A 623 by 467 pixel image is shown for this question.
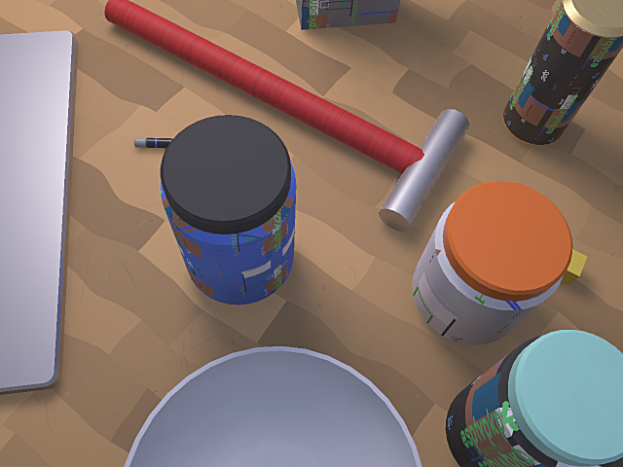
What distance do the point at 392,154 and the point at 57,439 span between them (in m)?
0.313

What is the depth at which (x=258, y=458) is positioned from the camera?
1.294ft

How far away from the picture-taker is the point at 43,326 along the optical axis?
419mm

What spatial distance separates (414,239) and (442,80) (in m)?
0.163

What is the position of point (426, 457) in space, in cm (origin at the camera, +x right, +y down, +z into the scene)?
(7.6, 14.9, 40.2)

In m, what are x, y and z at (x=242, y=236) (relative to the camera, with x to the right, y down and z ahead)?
(-0.039, 0.002, 0.345)

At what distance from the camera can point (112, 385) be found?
0.415 m

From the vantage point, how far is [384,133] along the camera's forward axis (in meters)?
0.484

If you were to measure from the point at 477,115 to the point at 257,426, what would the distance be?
318 mm

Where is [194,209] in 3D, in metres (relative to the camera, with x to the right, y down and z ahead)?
(-0.064, -0.013, 0.332)

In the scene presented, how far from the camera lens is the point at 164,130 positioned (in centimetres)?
50.7

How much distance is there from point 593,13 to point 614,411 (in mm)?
262

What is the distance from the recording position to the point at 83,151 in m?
0.496

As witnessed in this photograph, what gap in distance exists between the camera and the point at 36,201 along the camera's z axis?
460 mm

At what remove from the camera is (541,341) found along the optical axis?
298 millimetres

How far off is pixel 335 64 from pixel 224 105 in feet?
0.353

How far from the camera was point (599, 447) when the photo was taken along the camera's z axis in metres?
0.277
